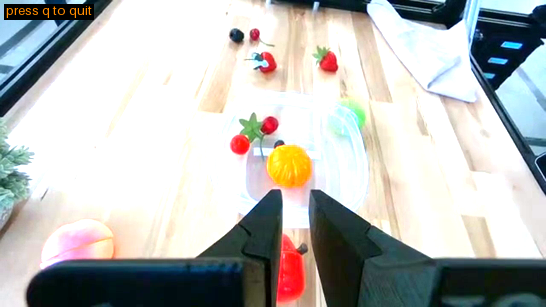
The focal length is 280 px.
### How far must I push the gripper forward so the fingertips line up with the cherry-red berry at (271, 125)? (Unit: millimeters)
256

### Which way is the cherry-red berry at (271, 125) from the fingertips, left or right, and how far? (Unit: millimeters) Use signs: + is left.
+17

